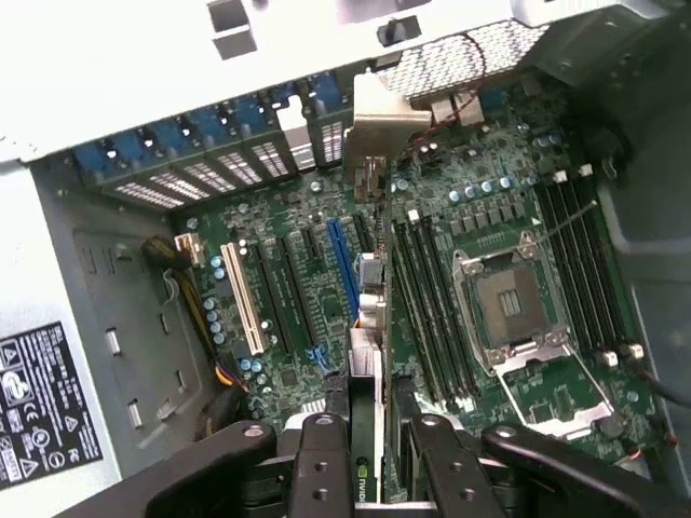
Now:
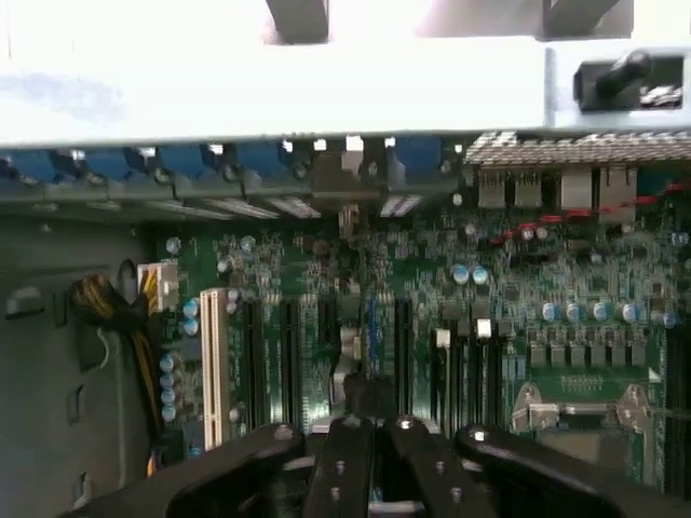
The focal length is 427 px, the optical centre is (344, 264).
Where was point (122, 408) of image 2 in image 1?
[188, 336]
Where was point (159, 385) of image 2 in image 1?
[207, 320]
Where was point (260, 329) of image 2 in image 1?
[267, 264]
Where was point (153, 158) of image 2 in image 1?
[190, 133]
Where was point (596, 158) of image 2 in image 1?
[443, 84]
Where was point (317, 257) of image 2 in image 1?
[293, 204]
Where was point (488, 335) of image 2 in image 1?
[417, 218]
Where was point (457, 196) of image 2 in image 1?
hidden
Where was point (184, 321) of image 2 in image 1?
[212, 272]
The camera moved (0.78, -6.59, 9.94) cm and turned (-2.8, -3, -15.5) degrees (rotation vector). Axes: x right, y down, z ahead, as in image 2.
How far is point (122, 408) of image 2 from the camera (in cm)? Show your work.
Same point in image 1: (188, 336)
Lens distortion: small
Corrected for the turn = (188, 336) rotated by (2.8, 3, 15.5) degrees = (203, 274)
Shift in y = 274 - 408 = -134 px
Pixels from centre = 274 - 264 = 10 px
Depth = (focal length × move down - pixels from centre × move ahead) / shift = (427 × (-6.59) - 10 × 9.94) / (-134) = (-2813.93 - 99.4) / (-134) = -2913.33 / (-134) = 21.7 cm
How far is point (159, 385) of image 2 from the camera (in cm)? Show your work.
Same point in image 1: (207, 320)
Lens distortion: small
Corrected for the turn = (207, 320) rotated by (2.8, 3, 15.5) degrees = (224, 264)
Shift in y = 264 - 385 = -121 px
Pixels from centre = 264 - 264 = 0 px
Depth = (focal length × move down - pixels from centre × move ahead) / shift = (427 × (-6.59) - 0 × 9.94) / (-121) = (-2813.93 - 0) / (-121) = -2813.93 / (-121) = 23.3 cm
